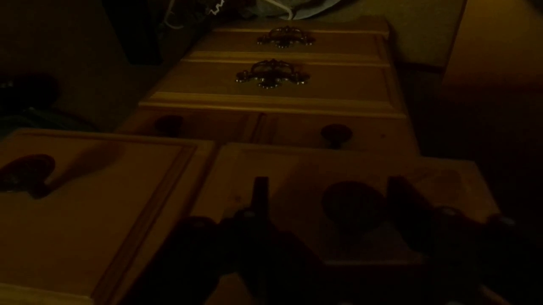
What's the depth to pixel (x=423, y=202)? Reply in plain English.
That's 13.2 cm.
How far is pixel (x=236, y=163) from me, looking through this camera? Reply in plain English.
Looks like 20.8 cm.
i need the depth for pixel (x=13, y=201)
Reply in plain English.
Roughly 18.5 cm from the viewpoint.
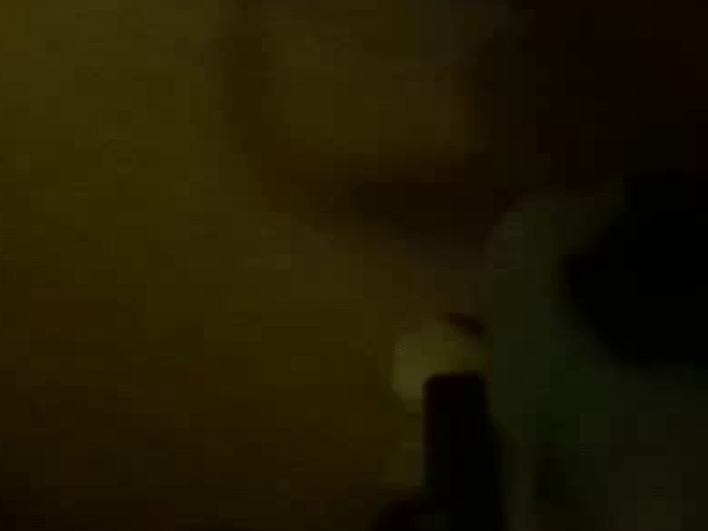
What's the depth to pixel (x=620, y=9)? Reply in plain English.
That's 16.7 cm.
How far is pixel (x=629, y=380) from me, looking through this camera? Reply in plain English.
Looks like 13.9 cm.
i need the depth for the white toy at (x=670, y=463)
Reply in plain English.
Roughly 14.1 cm from the viewpoint.
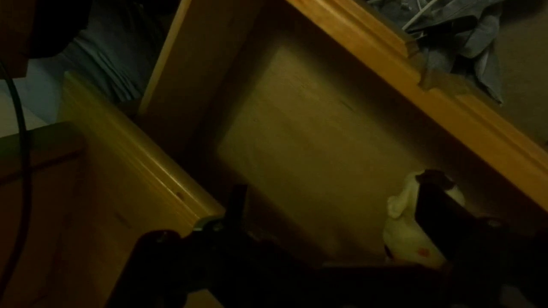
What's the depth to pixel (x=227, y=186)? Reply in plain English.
That's 40.7 cm.
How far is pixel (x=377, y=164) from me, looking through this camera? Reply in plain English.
Looks like 31.2 cm.
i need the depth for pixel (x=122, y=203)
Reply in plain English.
Roughly 24.9 cm from the viewpoint.
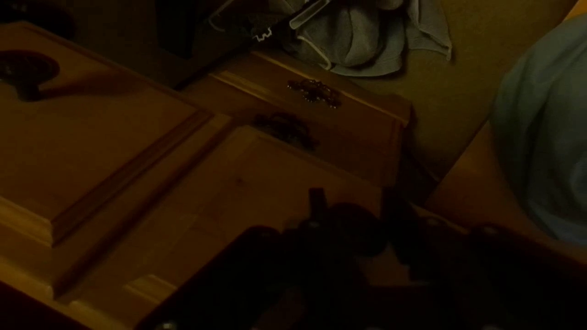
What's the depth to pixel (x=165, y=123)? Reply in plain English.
That's 19.9 cm.
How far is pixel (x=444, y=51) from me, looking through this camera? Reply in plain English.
Looks like 66.3 cm.
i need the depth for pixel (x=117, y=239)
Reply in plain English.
Roughly 15.0 cm from the viewpoint.
